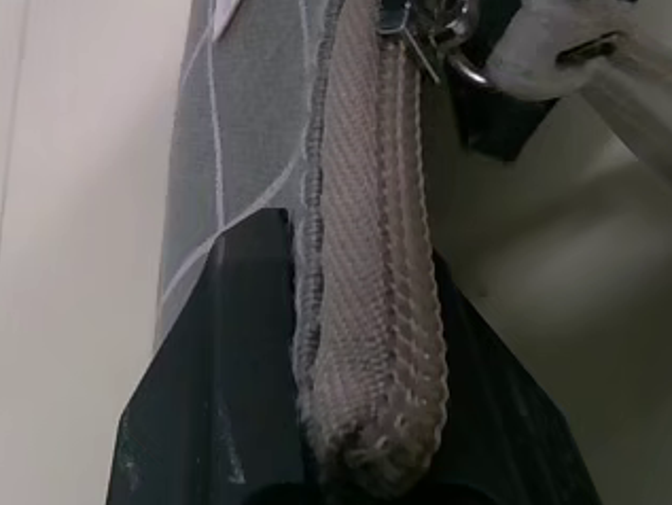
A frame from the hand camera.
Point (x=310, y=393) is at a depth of 6.3 cm.
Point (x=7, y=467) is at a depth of 24.3 cm.
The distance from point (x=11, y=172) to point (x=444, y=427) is 28.8 cm.
